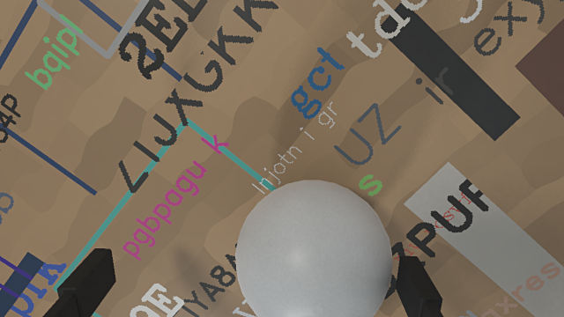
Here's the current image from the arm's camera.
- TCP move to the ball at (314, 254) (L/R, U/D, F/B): 19 mm to the right, then 16 mm up, then 15 mm back
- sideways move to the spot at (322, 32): 24 mm to the right
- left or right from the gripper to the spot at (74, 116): Left
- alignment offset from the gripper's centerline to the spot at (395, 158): 56 mm to the right, then 29 mm up
